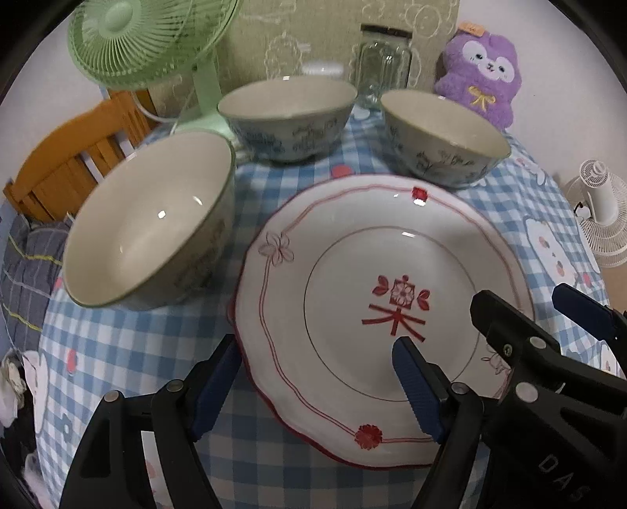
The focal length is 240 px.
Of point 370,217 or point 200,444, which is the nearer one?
point 200,444

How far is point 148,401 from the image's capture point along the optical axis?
63mm

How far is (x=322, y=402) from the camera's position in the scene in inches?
3.85

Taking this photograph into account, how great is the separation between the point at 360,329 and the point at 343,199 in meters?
0.085

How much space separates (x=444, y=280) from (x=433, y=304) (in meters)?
0.021

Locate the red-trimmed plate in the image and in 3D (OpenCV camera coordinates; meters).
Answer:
(353,274), at (0.023, 0.001, 0.150)

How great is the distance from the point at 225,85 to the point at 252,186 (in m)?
0.302

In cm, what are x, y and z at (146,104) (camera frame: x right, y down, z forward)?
(-33.1, -32.9, 29.0)

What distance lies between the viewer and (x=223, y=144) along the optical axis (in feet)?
0.369

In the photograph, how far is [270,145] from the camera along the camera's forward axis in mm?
170

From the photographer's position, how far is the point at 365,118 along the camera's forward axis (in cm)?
27.2

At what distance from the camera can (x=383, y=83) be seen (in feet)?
0.798

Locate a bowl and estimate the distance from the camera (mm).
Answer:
(149,223), 143 mm

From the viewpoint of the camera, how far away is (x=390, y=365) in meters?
0.124

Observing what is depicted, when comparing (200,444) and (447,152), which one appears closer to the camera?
(200,444)

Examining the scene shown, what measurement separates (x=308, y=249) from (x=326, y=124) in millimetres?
102

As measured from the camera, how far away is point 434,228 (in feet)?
0.512

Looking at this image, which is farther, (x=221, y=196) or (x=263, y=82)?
(x=263, y=82)

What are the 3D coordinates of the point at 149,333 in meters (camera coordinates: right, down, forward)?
(-0.118, 0.042, 0.137)
